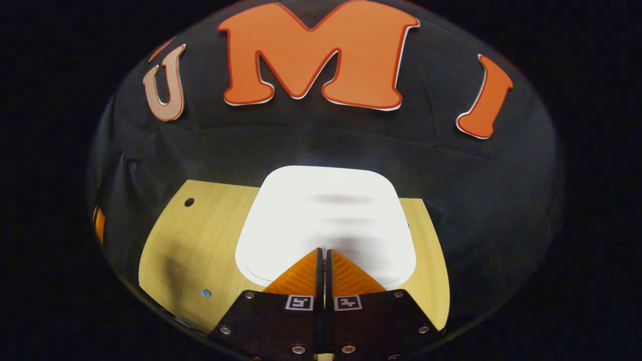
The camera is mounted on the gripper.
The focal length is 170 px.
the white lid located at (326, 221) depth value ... 20.4 cm.
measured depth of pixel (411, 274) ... 12.7 cm.
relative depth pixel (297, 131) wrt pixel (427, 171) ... -7.5 cm.
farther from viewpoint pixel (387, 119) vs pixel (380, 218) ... Pixel (387, 119).
